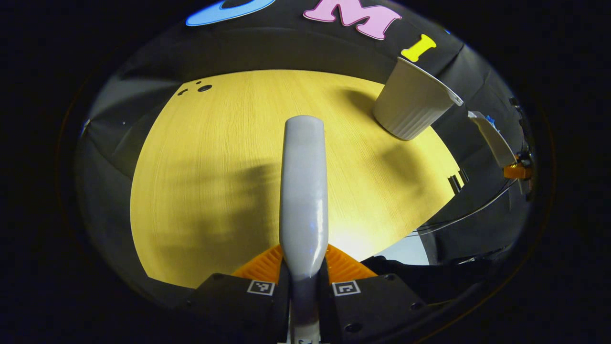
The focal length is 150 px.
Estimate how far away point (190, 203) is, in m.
0.200
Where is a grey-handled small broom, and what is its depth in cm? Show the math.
Location: (304, 191)
Endpoints: (279, 229), (328, 229)
Apparent size = 328 - 279 = 49 px
True size ~ 3.5 cm
Distance = focal length * true size / apparent size = 150 * 3.5 / 49 = 10.7 cm
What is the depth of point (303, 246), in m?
0.097
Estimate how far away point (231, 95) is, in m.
0.337
